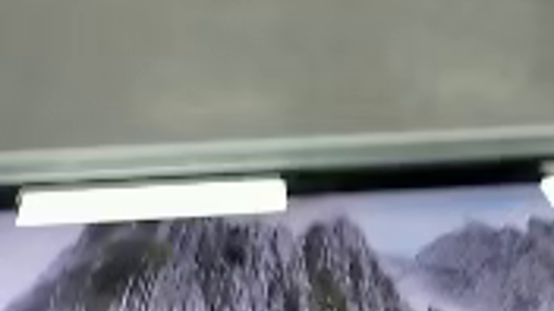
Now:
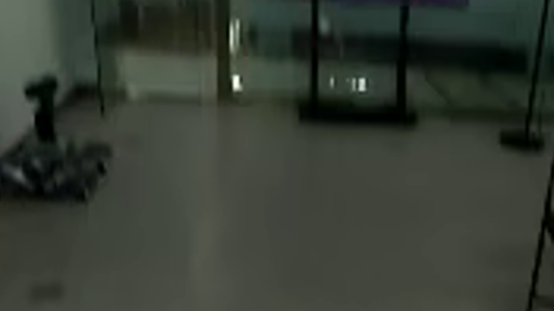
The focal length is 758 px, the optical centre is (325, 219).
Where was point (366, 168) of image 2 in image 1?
out of view
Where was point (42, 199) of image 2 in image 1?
out of view
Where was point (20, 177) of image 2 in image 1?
out of view
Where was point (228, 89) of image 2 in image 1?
out of view
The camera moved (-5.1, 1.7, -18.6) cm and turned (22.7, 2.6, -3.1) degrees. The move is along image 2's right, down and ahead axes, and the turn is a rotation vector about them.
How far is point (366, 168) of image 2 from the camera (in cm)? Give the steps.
Same point in image 1: out of view, so can't triangulate
Depth by eye ≈ 154.5 cm
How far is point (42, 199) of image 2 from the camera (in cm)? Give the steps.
Same point in image 1: out of view, so can't triangulate
Depth by eye ≈ 135.2 cm
